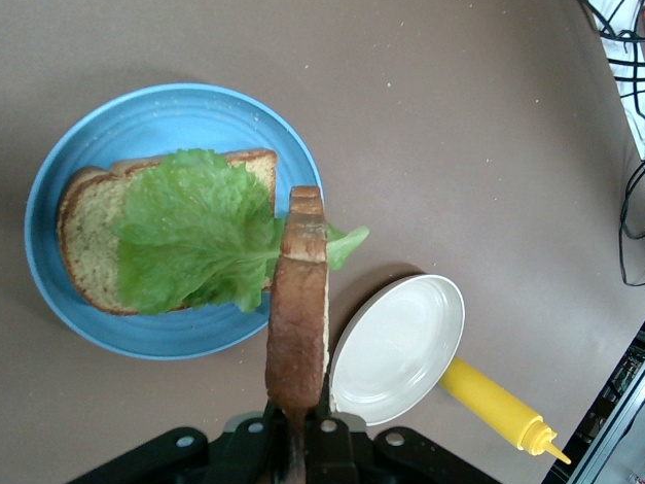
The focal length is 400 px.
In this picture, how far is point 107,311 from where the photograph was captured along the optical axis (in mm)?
274

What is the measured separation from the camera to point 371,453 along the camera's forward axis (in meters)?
0.109

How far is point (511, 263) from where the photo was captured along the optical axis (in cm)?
57.2

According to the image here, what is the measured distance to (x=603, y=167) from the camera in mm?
619

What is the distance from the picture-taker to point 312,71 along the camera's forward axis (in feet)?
1.013

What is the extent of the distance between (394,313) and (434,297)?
2.42 inches

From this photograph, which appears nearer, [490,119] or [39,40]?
[39,40]

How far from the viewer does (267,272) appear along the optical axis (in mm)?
210

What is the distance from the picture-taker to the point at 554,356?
0.799m

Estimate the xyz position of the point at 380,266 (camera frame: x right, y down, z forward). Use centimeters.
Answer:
(6.2, 2.6, 42.7)

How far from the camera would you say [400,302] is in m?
0.460

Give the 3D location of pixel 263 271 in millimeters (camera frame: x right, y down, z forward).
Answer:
(-31, 15, 211)

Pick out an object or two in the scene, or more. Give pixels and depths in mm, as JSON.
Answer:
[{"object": "plate", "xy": [149, 116], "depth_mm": 252}, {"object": "toast slice", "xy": [85, 237], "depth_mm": 248}, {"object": "lettuce", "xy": [189, 237], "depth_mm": 221}]

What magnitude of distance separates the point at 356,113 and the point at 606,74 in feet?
1.363

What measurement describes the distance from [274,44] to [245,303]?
187 millimetres

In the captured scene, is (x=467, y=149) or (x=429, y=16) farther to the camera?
(x=467, y=149)

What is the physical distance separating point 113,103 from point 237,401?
11.26 inches

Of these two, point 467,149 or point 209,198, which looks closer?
point 209,198
